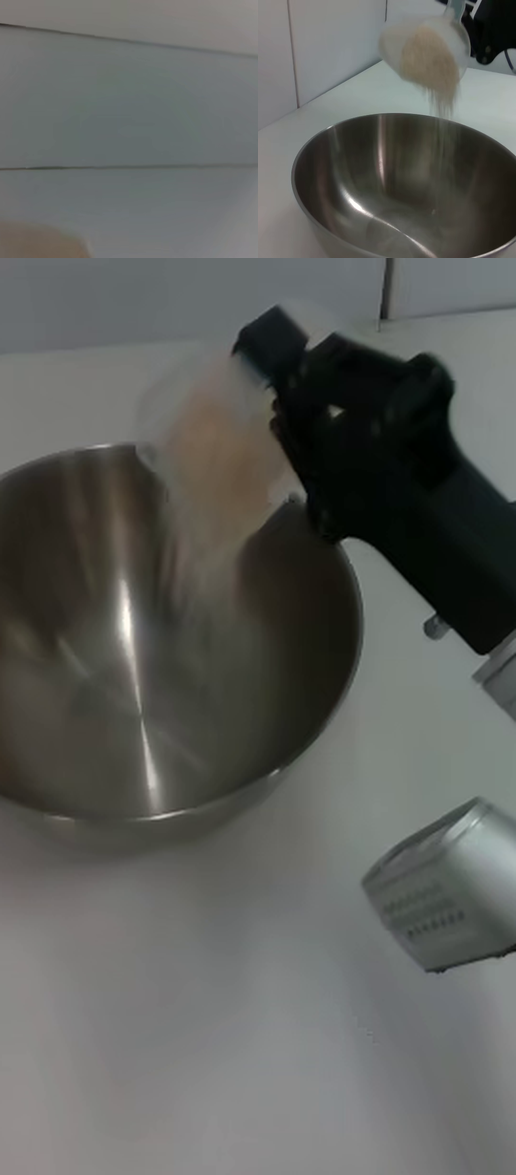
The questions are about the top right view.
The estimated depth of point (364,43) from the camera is 30.7 in.
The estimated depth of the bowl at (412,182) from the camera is 16.2 in.
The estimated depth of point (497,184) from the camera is 13.4 in.
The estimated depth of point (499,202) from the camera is 13.0 in.
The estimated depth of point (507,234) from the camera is 11.4 in.
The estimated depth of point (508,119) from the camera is 23.6 in.
